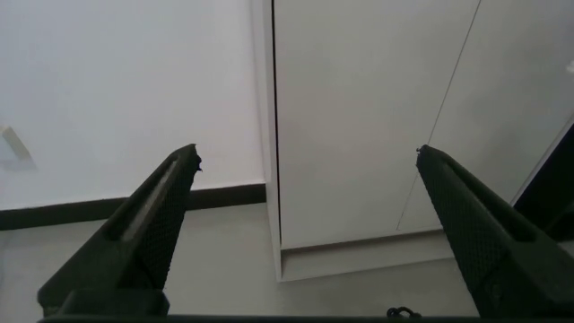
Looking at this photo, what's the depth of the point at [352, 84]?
About 0.405 meters
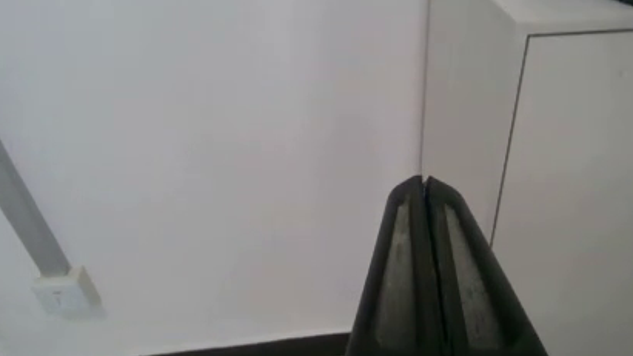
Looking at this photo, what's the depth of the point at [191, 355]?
About 0.991 meters
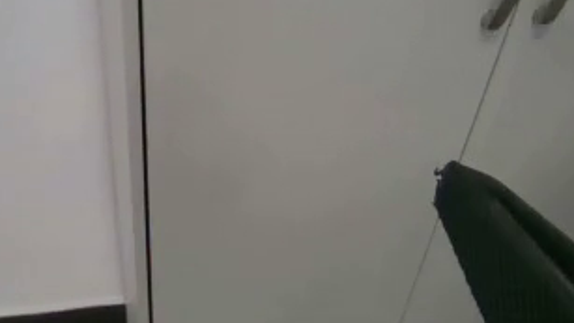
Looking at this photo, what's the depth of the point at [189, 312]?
About 0.552 meters
